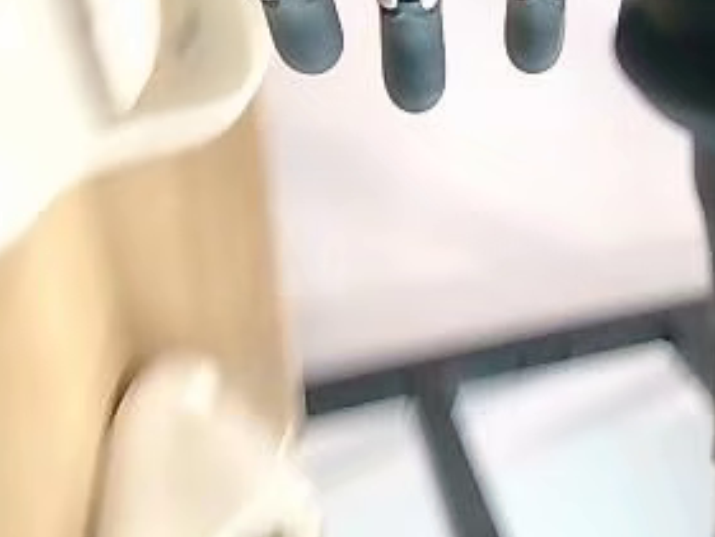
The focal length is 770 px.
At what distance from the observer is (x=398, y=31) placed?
16.0 centimetres

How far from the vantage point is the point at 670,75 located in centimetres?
5.1

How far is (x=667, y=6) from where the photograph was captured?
0.049 m

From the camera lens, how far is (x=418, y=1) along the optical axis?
0.150m
